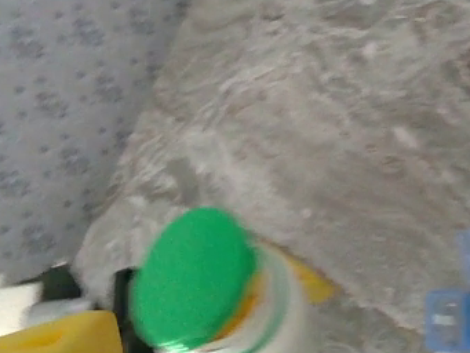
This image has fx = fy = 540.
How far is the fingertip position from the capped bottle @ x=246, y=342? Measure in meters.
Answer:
The capped bottle @ x=246, y=342 is 0.065 m away.
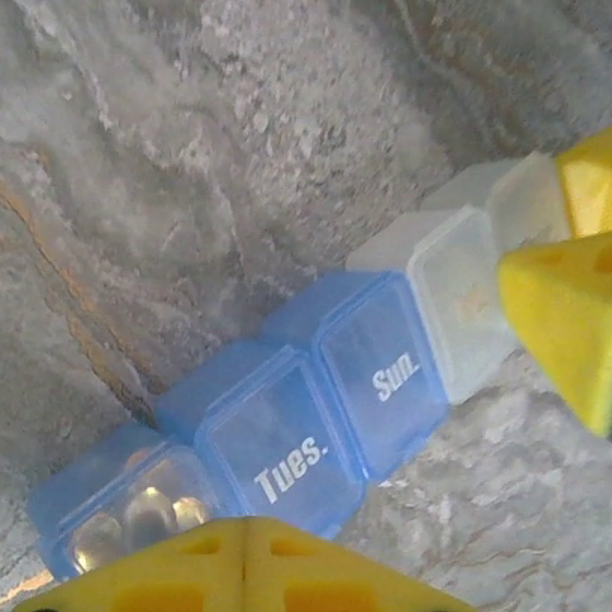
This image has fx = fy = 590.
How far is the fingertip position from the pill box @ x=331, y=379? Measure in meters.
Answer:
The pill box @ x=331, y=379 is 0.037 m away.
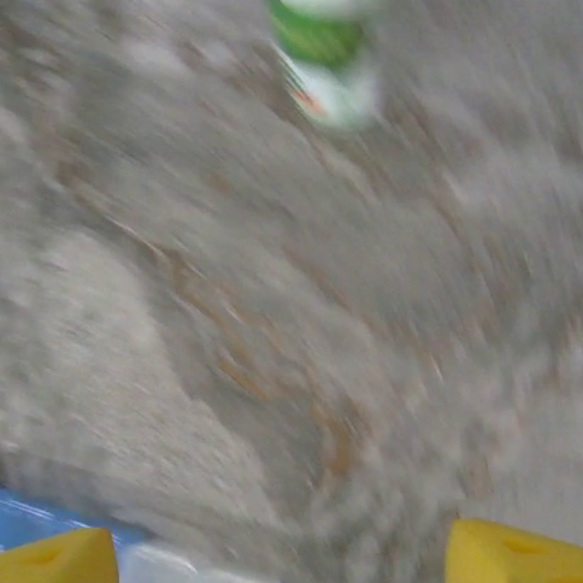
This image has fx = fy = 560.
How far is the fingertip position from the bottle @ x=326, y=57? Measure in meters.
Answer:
The bottle @ x=326, y=57 is 0.166 m away.
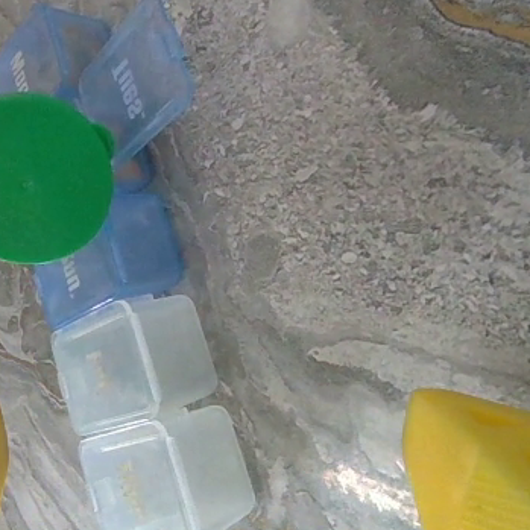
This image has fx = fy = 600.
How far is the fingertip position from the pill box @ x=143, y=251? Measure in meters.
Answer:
The pill box @ x=143, y=251 is 0.064 m away.
